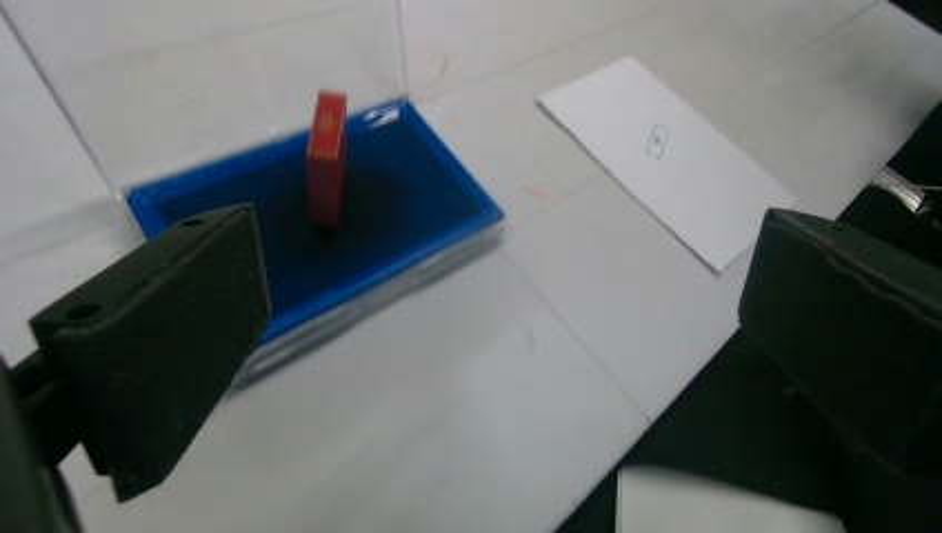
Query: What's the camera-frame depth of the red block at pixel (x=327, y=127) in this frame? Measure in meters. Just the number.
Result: 0.170
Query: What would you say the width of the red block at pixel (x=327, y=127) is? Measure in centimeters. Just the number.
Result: 1.2
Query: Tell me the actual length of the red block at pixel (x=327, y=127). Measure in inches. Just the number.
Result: 2.0
